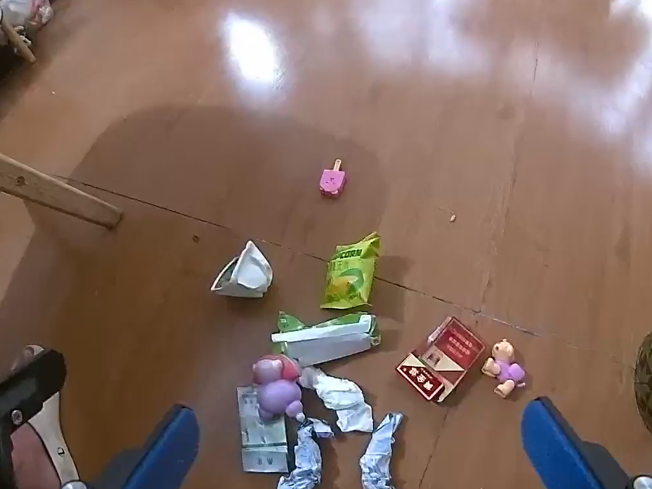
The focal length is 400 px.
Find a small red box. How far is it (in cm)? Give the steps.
Position in the image: (437, 367)
Edge pixels: (415, 387), (471, 331)
Size in the image = √((471 − 415)² + (387 − 331)²) = 79 px
True size ≈ 9.1 cm
Depth = focal length × true size / size in the image = 400 × 9.1 / 79 = 46.1 cm
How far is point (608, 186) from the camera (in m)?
0.52
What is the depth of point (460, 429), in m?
0.45
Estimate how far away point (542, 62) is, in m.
0.62
